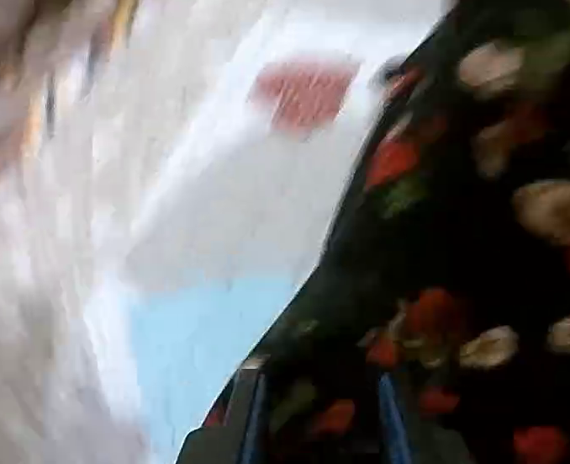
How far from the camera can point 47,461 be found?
17.7 centimetres

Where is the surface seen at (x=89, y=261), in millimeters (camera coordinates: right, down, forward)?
(-84, 12, 211)

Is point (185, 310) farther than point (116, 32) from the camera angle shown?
No

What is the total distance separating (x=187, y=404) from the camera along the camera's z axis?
0.172 metres

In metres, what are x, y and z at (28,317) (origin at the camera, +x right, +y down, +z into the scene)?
(-0.115, 0.037, 0.209)

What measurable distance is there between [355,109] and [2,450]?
0.688 feet

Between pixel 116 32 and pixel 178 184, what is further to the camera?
pixel 116 32

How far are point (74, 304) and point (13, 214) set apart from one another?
0.250 feet

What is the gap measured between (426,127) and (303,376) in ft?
0.239

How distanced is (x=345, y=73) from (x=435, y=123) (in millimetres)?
94

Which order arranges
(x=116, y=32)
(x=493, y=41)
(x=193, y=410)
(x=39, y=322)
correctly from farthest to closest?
(x=116, y=32) → (x=39, y=322) → (x=193, y=410) → (x=493, y=41)

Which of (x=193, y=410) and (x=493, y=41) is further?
(x=193, y=410)

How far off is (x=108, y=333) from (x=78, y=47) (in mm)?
208

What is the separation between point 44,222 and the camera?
9.08 inches

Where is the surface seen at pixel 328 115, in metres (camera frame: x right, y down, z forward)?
(0.018, -0.048, 0.210)

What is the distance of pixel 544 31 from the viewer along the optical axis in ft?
0.386

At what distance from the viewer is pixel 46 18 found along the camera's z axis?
348 mm

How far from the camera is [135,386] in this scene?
0.180 m

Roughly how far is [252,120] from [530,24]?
0.418 feet

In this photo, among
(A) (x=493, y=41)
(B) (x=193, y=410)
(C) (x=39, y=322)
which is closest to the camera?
(A) (x=493, y=41)

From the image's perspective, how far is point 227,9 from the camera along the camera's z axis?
0.262 meters

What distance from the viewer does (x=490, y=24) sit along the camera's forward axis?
0.129 metres

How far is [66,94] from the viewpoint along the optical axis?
283 millimetres
